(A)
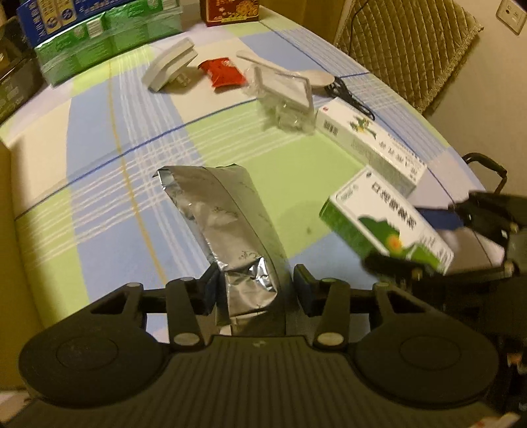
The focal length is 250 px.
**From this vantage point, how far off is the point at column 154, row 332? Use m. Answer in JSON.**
{"result_m": 0.15}

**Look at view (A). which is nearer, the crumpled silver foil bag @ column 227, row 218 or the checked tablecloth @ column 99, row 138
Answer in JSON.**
{"result": "crumpled silver foil bag"}

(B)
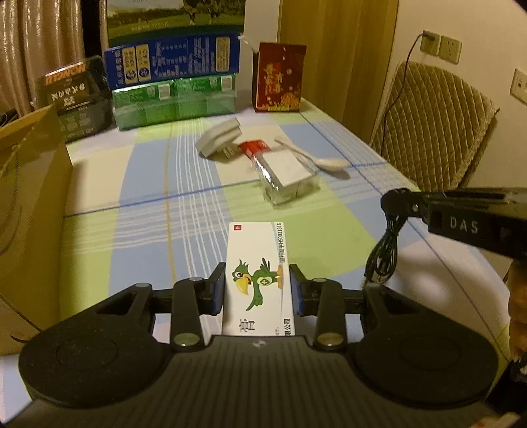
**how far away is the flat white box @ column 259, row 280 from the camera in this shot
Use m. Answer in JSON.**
{"result_m": 0.14}

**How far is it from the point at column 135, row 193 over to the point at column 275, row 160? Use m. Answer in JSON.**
{"result_m": 0.20}

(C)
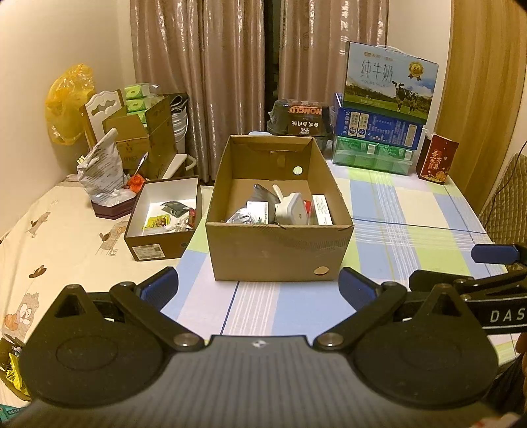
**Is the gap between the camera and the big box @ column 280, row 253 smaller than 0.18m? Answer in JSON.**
{"result": false}

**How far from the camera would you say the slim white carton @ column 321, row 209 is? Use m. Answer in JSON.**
{"result_m": 0.46}

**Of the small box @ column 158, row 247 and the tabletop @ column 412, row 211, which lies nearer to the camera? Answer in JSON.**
{"result": "tabletop"}

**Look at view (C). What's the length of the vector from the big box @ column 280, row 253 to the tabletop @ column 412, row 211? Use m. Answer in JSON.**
{"result_m": 0.44}

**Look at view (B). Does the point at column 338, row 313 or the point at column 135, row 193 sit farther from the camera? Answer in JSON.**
{"result": "point at column 135, row 193"}

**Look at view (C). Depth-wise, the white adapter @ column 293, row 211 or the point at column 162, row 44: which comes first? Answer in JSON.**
{"result": "white adapter @ column 293, row 211"}

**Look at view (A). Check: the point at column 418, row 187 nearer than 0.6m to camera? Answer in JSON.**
{"result": true}

